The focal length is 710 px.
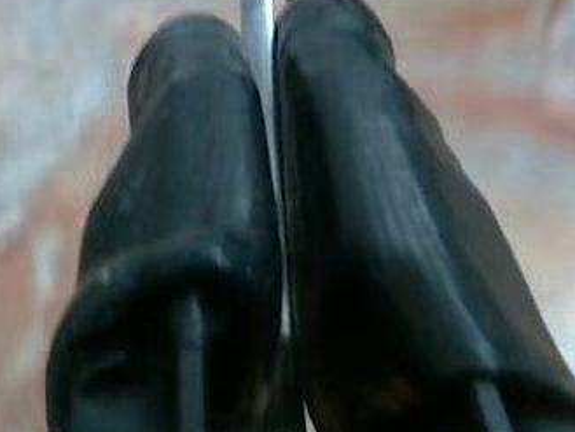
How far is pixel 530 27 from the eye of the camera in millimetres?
388

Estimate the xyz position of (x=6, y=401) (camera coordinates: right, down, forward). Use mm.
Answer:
(-89, 59, 221)

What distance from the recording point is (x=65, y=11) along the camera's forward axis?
47.8cm

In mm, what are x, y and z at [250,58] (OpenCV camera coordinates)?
(-5, -23, 100)

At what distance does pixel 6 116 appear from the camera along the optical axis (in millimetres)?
359

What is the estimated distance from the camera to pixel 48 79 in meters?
0.39

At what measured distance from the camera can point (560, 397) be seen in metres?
0.08

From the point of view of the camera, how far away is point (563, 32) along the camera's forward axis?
0.38 meters

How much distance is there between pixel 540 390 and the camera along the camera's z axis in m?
0.08

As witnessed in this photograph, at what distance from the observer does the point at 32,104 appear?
1.204ft

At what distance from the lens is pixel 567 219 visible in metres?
0.27
